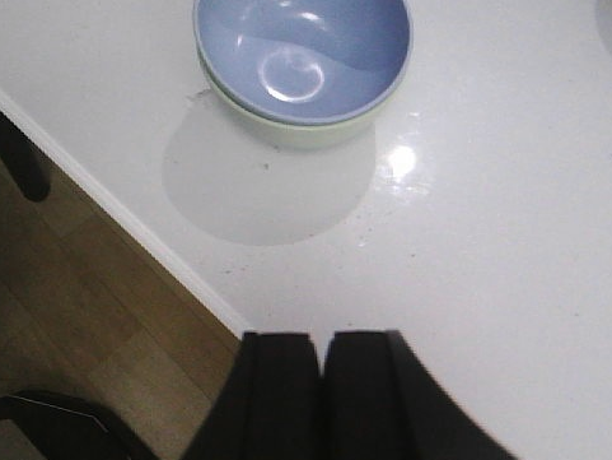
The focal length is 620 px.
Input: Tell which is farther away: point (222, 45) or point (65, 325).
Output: The farther one is point (65, 325).
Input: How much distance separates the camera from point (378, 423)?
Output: Looks like 9.0cm.
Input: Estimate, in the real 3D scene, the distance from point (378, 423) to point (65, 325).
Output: Around 114.3cm, point to point.
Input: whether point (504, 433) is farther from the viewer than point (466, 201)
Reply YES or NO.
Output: NO.
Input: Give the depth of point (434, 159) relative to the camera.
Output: Depth: 42.9cm.
